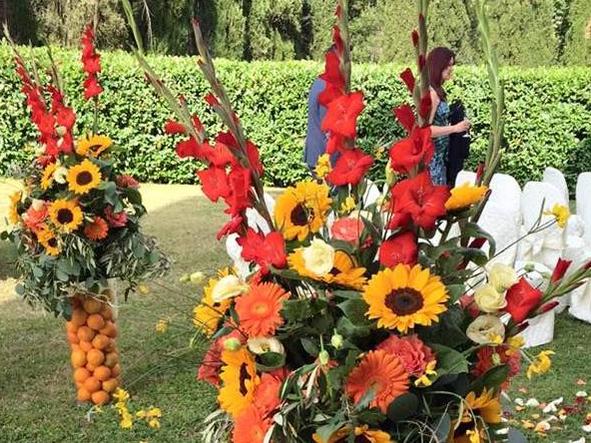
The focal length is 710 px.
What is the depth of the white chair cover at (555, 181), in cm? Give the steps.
Edges: (543, 173), (569, 195)
True size ≈ 29.5 cm
Apparent size = sqrt((569 - 543)^2 + (195 - 173)^2) = 34 px
Depth = focal length * true size / apparent size = 710 * 29.5 / 34 = 616.0 cm
